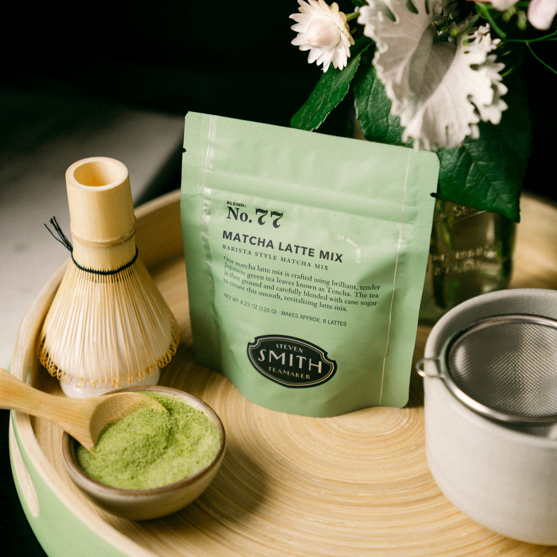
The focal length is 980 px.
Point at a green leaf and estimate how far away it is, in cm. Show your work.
Pixel: (490, 160)
Edge pixels: (467, 205), (523, 82)
Apparent size = sqrt((523 - 467)^2 + (205 - 82)^2) = 135 px
Physical size ≈ 6.5 cm
Distance from the camera = focal length * physical size / apparent size = 980 * 6.5 / 135 = 47.2 cm
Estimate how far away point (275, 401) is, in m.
0.52
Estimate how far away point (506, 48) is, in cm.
45.9
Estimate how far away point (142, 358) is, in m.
0.51
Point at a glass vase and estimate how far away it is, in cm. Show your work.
Pixel: (465, 257)
Edge pixels: (427, 323), (490, 213)
Apparent size = sqrt((490 - 427)^2 + (323 - 213)^2) = 127 px
Physical size ≈ 7.1 cm
Distance from the camera = focal length * physical size / apparent size = 980 * 7.1 / 127 = 54.8 cm
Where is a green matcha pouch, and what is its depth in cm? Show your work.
Pixel: (305, 262)
Edge pixels: (258, 123), (350, 411)
Apparent size = sqrt((350 - 258)^2 + (411 - 123)^2) = 302 px
Physical size ≈ 15.3 cm
Distance from the camera = focal length * physical size / apparent size = 980 * 15.3 / 302 = 49.6 cm
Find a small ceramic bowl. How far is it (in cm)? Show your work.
Pixel: (154, 496)
Edge pixels: (88, 497), (224, 445)
Apparent size = sqrt((224 - 88)^2 + (497 - 445)^2) = 146 px
Physical size ≈ 6.5 cm
Distance from the camera = focal length * physical size / apparent size = 980 * 6.5 / 146 = 43.6 cm
